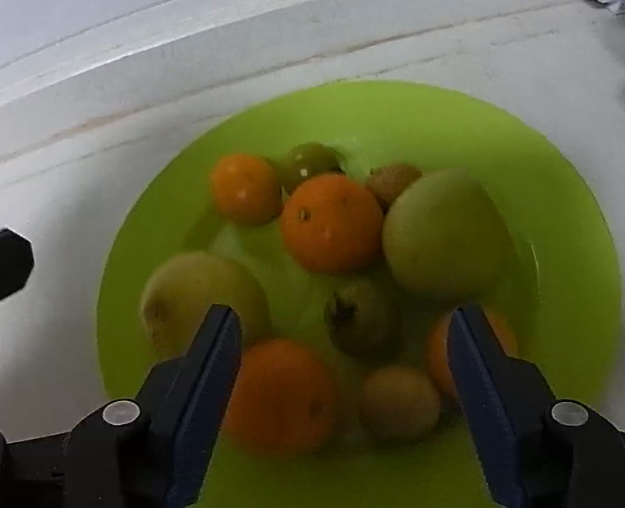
The range from the camera to the surface at 331,338 is 0.186 m.
The estimated depth of the round lime-green plastic plate at 576,206 from the camera is 0.192 m.
The picture puts the surface at 382,105 at a depth of 0.248 m.
